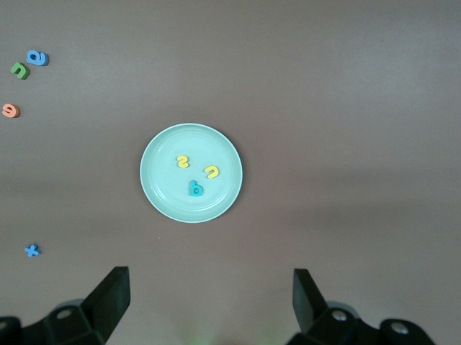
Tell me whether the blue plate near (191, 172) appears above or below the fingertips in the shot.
The blue plate near (191, 172) appears above the fingertips in the shot.
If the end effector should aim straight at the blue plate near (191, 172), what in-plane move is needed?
Move 6.7 centimeters left and 1.5 centimeters up to align with the blue plate near (191, 172).
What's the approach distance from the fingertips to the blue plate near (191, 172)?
Roughly 39.9 centimeters ahead of the tips.
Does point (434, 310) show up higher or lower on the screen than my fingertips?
In the image, point (434, 310) appears lower than the fingertips.
